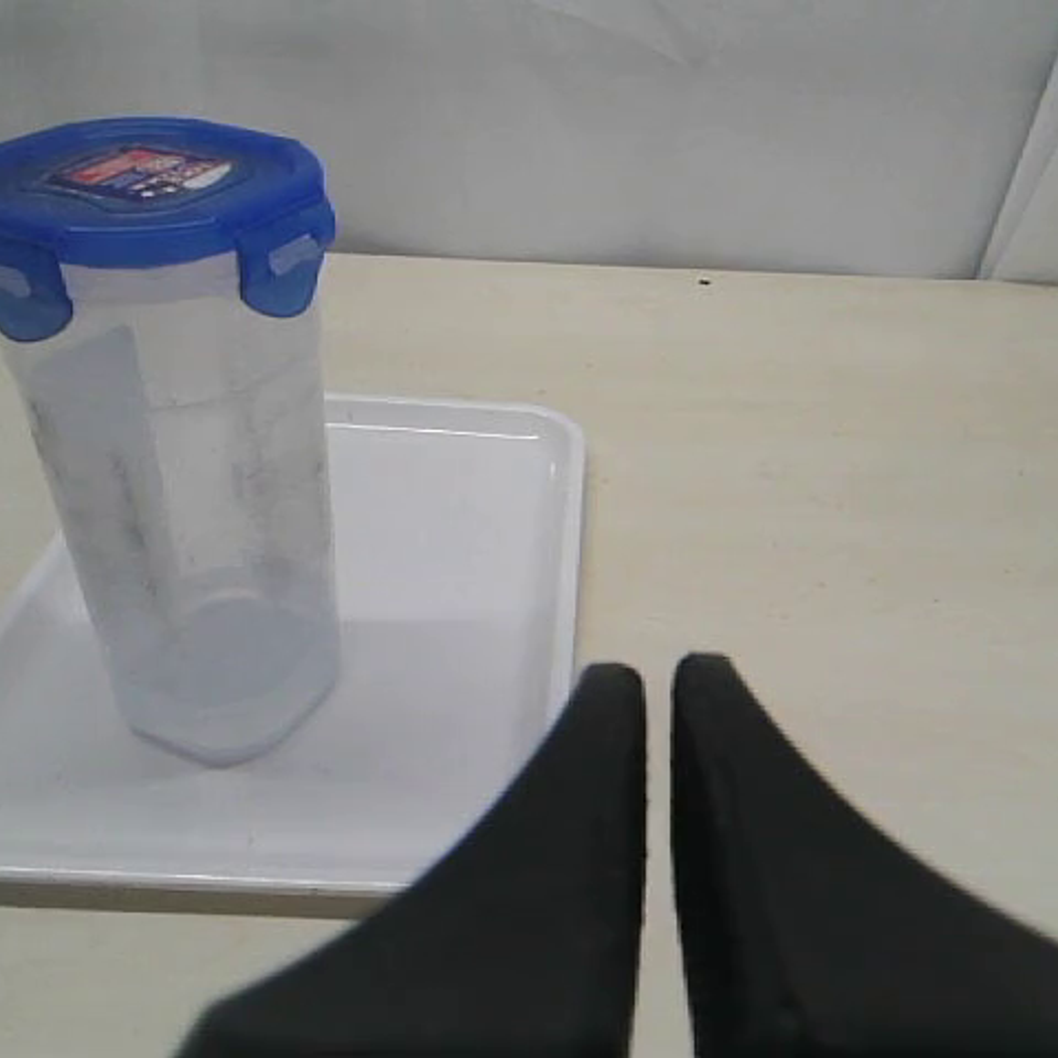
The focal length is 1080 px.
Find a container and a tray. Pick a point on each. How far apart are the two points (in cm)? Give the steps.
Container: at (188, 505), depth ≈ 28.2 cm
Tray: at (463, 664), depth ≈ 39.1 cm
Gap in the image plane ≈ 8.2 cm
Depth gap = 39.1 - 28.2 = 10.9 cm
Total distance = sqrt(gap in the image plane^2 + depth gap^2) = sqrt(8.2^2 + 10.9^2) = 13.6 cm
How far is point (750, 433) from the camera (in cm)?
53.8
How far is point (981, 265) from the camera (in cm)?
68.1
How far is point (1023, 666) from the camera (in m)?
0.409
